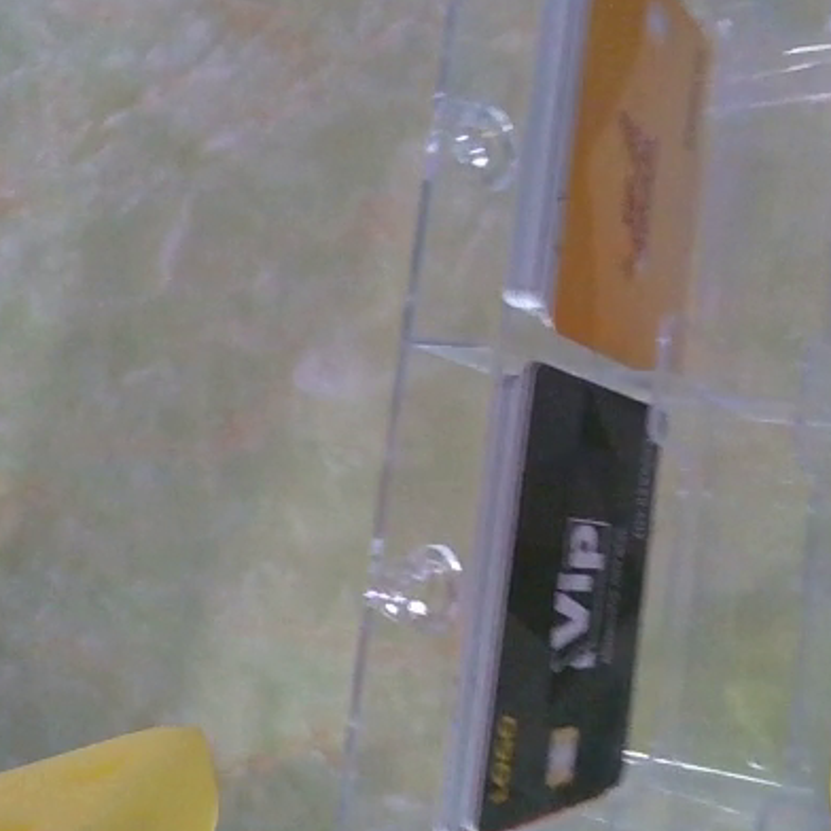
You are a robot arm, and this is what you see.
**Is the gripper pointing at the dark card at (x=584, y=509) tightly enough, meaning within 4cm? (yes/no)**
Yes

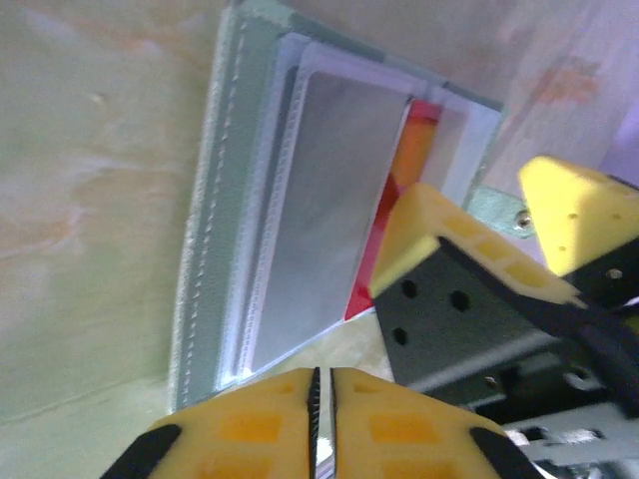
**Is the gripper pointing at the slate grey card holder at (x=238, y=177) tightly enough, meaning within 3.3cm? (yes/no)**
No

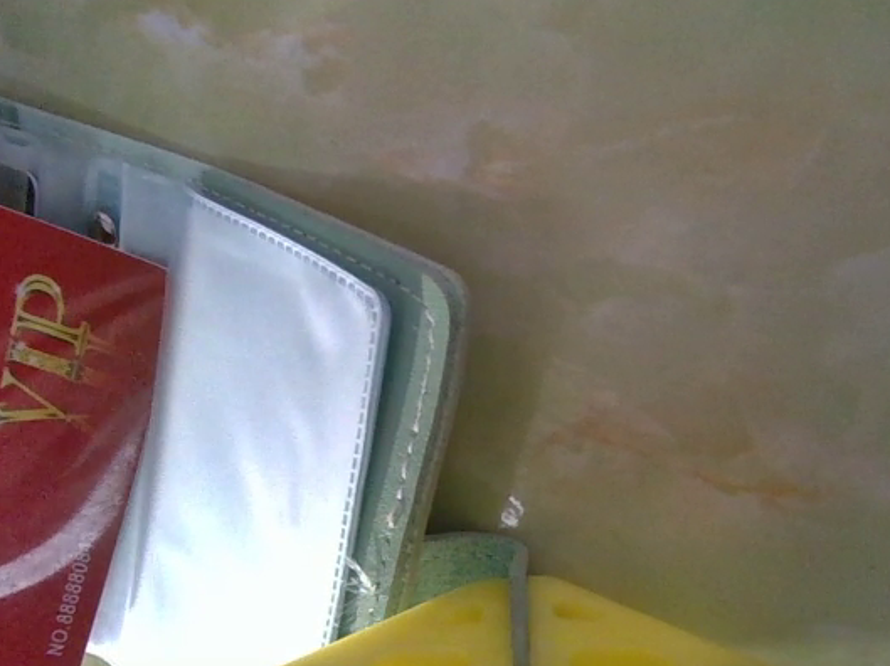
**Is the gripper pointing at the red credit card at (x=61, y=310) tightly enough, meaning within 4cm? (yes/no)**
No

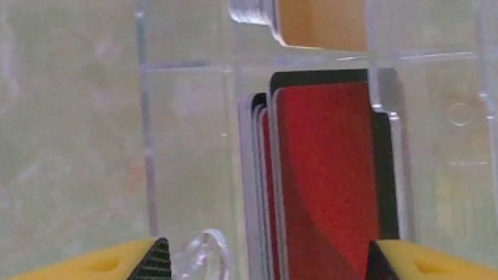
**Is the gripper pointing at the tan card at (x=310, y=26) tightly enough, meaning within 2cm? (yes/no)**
No

